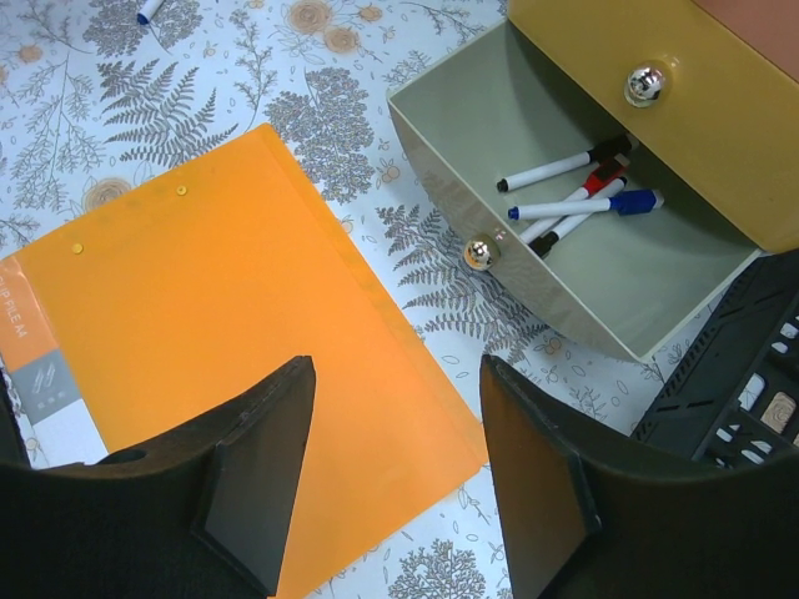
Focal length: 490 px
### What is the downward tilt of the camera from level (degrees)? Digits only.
73

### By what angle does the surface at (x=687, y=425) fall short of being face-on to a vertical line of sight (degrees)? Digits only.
89

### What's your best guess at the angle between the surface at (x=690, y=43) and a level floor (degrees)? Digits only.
87

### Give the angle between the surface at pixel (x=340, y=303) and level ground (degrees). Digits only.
4

